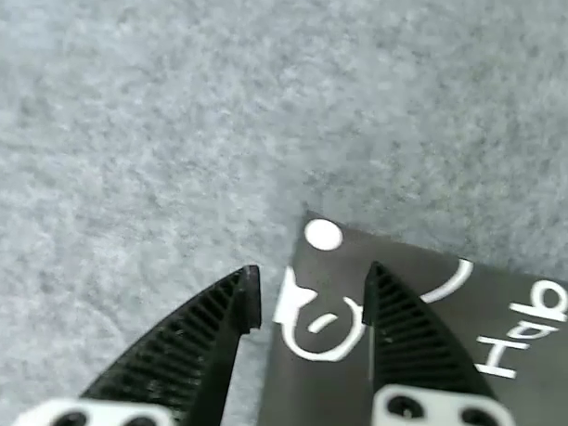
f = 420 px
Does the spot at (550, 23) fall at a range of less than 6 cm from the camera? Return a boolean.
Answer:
false
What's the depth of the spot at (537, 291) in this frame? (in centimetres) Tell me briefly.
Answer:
About 14.8 cm from the camera.
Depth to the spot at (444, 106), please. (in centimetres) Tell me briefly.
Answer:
Around 14.9 cm.
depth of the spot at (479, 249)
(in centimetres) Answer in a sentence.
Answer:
It's about 16.4 cm away.
